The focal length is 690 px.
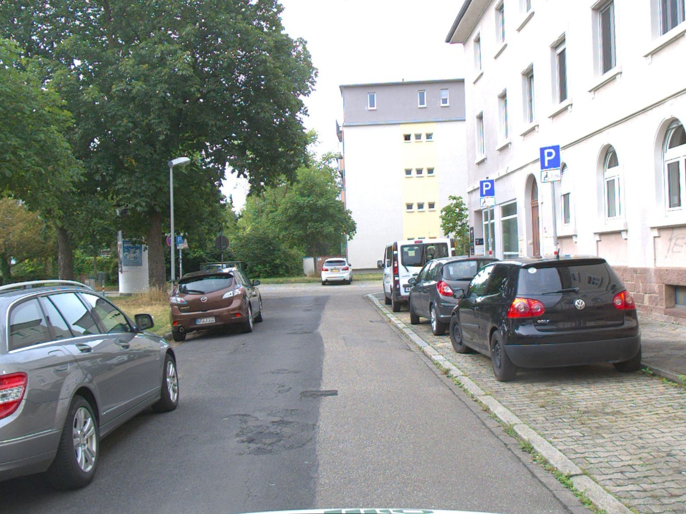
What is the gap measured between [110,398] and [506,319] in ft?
15.6

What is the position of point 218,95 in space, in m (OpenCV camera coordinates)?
(-4.11, -5.07, 22.70)

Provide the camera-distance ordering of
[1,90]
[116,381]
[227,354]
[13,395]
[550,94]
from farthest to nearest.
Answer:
[550,94] > [1,90] > [227,354] > [116,381] > [13,395]

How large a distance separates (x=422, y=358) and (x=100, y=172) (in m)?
15.4

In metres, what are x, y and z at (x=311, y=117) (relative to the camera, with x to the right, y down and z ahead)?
(-1.27, -5.38, 28.00)

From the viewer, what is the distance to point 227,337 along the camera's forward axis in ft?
48.1

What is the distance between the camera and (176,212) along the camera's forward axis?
25.7 meters

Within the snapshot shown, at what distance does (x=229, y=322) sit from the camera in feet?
48.8

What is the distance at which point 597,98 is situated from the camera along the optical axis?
15263 mm

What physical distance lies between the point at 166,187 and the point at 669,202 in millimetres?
15882

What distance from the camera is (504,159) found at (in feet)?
75.6

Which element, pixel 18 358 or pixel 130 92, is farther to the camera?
pixel 130 92

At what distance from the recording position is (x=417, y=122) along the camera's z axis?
5778cm

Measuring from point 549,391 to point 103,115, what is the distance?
18.1 meters

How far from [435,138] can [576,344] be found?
167 ft

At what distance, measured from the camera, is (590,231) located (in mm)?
15870

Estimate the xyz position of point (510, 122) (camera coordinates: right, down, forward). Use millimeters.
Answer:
(5387, -4124, 22230)

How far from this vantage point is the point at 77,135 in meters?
21.3

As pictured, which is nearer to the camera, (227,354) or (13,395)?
(13,395)

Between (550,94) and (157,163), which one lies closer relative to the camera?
(550,94)

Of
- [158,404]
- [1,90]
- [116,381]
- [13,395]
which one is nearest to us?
[13,395]

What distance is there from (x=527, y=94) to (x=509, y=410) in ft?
51.3

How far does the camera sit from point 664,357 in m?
8.77
